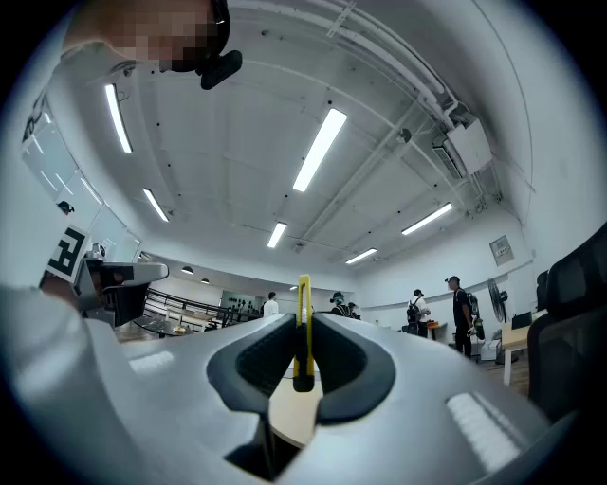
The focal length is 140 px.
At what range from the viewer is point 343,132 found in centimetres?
197.2

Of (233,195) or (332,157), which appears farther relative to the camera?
(233,195)

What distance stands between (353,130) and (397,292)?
189.19 inches

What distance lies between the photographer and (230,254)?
4.486m

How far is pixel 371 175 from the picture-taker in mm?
2432

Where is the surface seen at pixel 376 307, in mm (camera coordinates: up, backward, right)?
(-2536, -4920, 2811)

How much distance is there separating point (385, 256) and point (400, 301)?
1.695 meters

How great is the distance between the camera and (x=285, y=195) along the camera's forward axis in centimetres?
334.1

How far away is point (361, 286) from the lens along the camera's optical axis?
5719mm

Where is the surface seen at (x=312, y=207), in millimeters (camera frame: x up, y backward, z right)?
(879, -3607, 232)

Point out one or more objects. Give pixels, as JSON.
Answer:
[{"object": "utility knife", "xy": [302, 326]}]

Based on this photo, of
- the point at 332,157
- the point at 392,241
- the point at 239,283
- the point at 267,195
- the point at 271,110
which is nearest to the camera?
the point at 271,110

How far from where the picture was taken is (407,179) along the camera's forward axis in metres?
2.413

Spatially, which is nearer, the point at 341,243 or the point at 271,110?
the point at 271,110

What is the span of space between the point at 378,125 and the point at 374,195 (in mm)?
1485

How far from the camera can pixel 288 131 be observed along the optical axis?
2.058 m

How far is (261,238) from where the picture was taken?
5.122 meters

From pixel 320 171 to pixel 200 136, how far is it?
2486 millimetres
